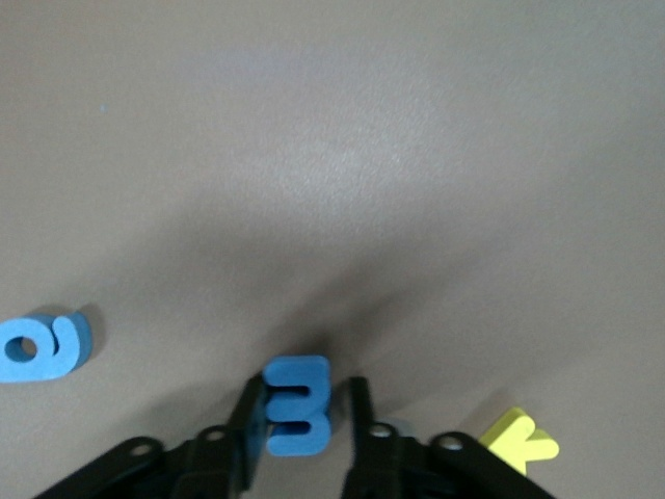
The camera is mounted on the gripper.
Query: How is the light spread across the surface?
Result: It is uneven, with a soft bright patch near the upper middle and blurry shadows around the gripper.
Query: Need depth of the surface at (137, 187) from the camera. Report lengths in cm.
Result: Looks like 14.7 cm.
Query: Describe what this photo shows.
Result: A black two-fingered gripper reaches in from the bottom edge over a plain grey surface, with a blue foam-like letter between its fingers. Another blue letter lies at the left edge, and a yellow piece is partly hidden behind the right side of the gripper.
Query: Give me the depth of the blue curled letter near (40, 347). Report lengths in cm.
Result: Roughly 14.4 cm.
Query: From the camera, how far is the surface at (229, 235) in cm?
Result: It's roughly 14.9 cm from the lens.
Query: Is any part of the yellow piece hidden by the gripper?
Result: Yes, its lower left part.
